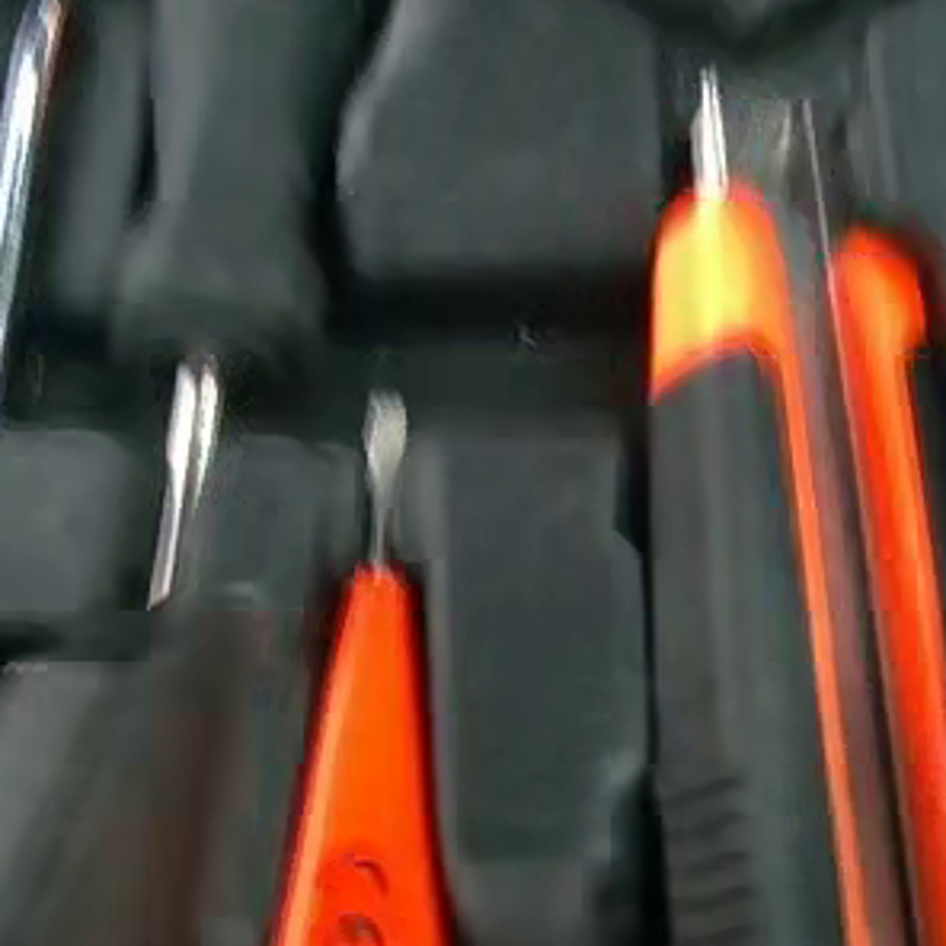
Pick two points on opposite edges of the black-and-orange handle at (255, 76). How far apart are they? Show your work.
Physical span: about 2.2 cm
Endpoints: (154, 64), (348, 87)
Apparent span = sqrt((348 - 154)^2 + (87 - 64)^2) = 195 px
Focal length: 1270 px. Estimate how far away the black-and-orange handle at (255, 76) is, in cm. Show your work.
Distance = focal length * physical span / apparent span = 1270 * 2.2 / 195 = 14.3 cm
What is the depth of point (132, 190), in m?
0.14
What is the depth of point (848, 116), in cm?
13.7
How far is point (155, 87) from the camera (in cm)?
14.3
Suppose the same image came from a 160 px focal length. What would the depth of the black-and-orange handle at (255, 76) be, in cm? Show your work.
Distance = focal length * physical span / apparent span = 160 * 2.2 / 195 = 1.8 cm
